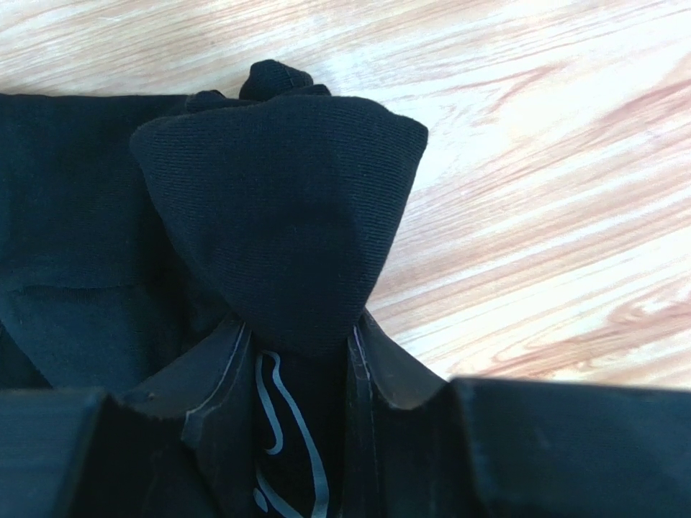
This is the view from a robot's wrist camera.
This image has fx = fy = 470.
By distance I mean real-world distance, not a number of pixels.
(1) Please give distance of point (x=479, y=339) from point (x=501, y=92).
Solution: 10.1 cm.
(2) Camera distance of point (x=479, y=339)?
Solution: 20.7 cm.
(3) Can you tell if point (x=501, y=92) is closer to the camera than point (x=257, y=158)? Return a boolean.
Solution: False
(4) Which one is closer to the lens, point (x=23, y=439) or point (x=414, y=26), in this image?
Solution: Point (x=23, y=439).
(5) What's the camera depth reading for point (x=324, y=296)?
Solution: 11.7 cm.
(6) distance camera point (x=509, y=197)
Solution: 19.0 cm.
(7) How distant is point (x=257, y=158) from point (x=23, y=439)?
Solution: 9.4 cm.
